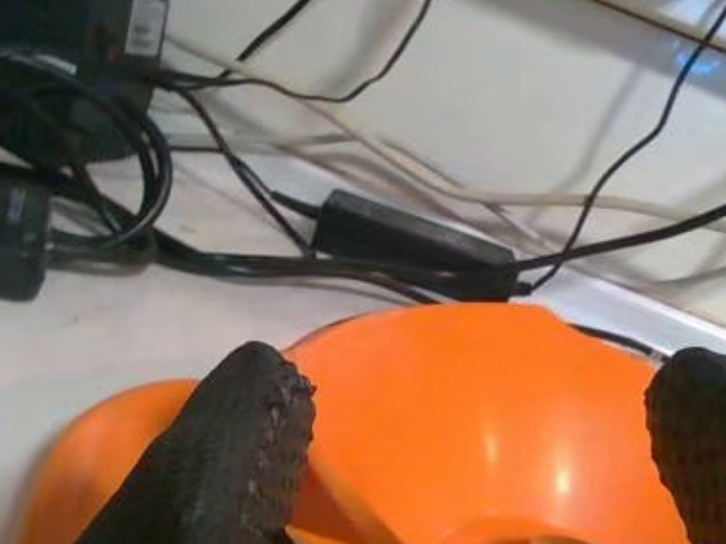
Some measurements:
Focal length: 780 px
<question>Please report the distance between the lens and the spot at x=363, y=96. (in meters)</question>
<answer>Depth: 0.538 m.</answer>
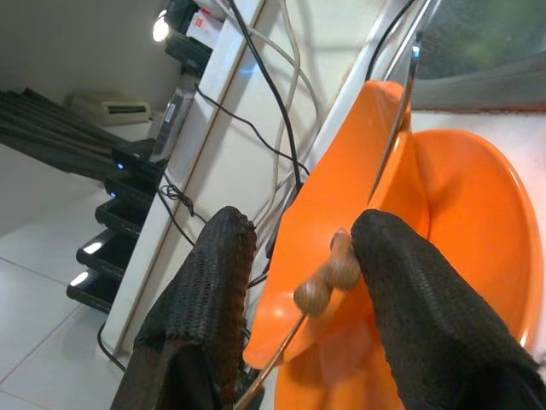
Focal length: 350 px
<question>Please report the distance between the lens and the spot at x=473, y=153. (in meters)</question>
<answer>Depth: 0.176 m.</answer>
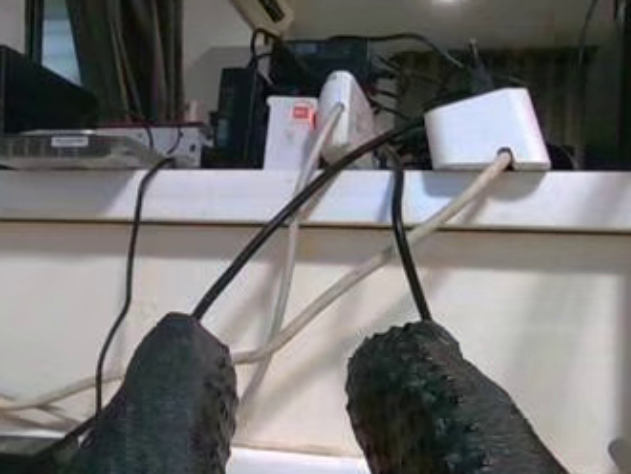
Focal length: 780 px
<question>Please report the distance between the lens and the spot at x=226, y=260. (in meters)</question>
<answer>Depth: 0.566 m.</answer>
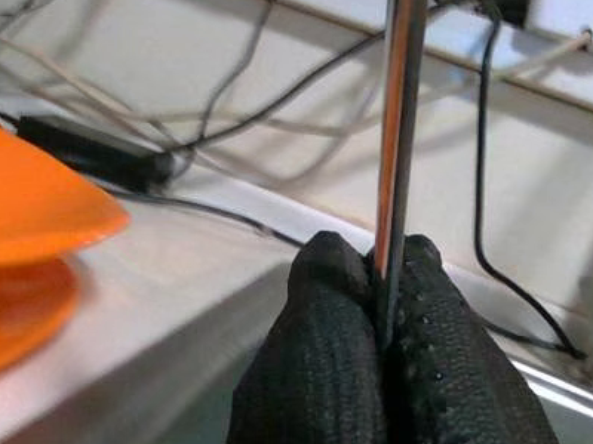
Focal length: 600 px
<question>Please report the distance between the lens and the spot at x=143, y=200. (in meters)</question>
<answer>Depth: 0.521 m.</answer>
